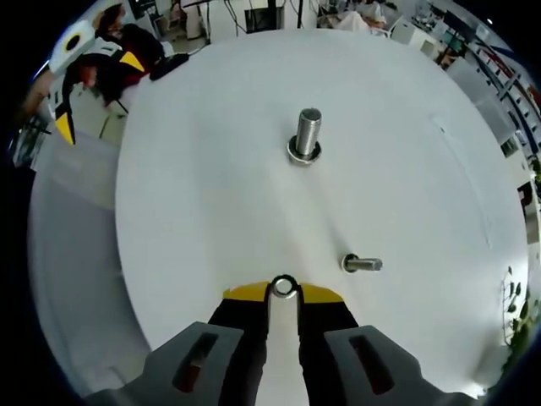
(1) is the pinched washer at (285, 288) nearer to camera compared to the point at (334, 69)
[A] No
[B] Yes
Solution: B
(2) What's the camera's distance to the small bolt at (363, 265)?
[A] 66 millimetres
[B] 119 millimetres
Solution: B
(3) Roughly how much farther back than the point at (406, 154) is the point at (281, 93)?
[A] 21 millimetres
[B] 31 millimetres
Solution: B
